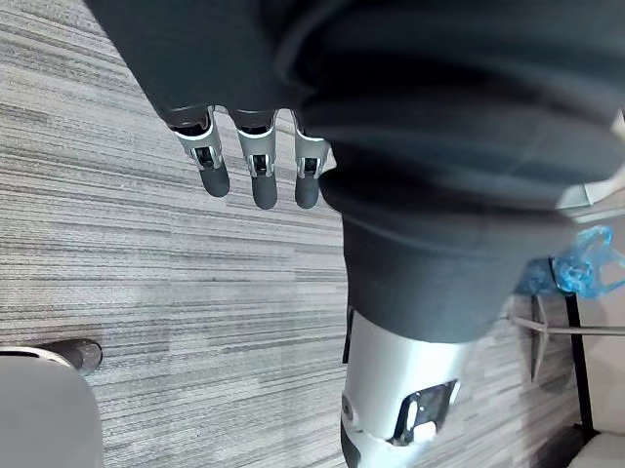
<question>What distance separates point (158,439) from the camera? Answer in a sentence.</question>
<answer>Point (158,439) sits 527mm from the camera.</answer>
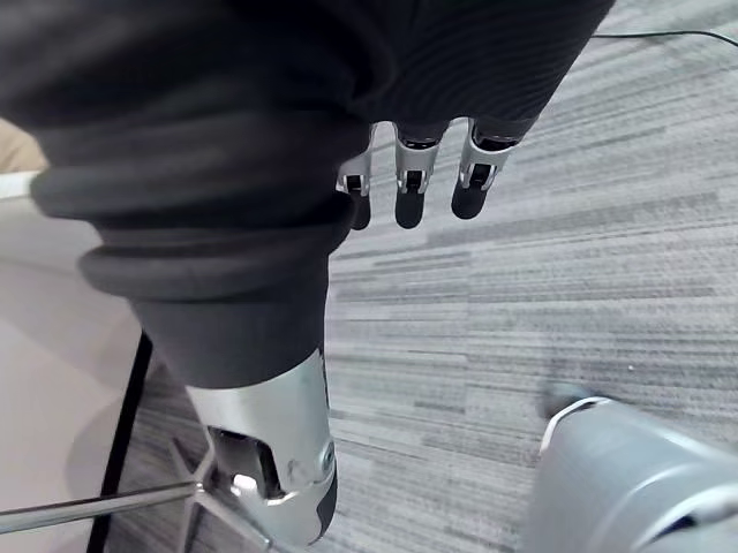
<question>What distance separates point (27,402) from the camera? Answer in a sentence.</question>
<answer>Point (27,402) sits 944mm from the camera.</answer>
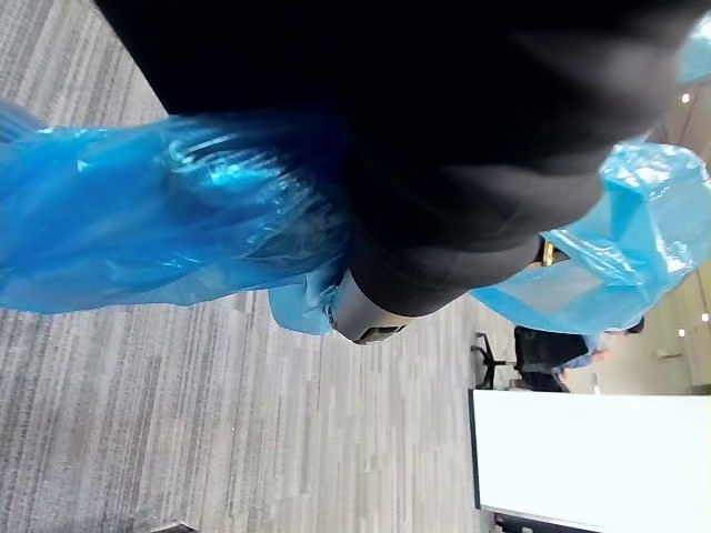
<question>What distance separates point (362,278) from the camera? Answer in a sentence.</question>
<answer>Point (362,278) sits 94mm from the camera.</answer>
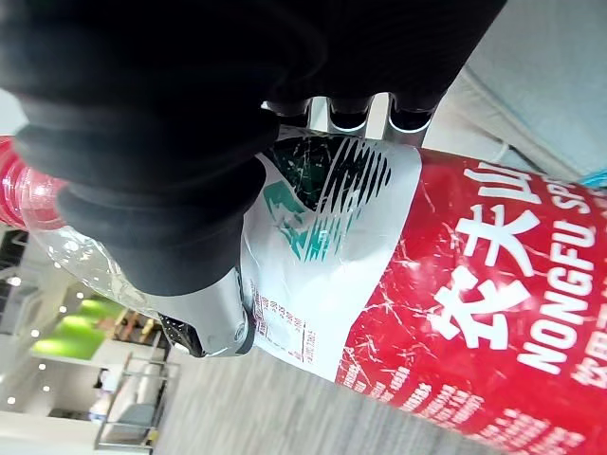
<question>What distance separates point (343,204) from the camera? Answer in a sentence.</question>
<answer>Point (343,204) sits 85mm from the camera.</answer>
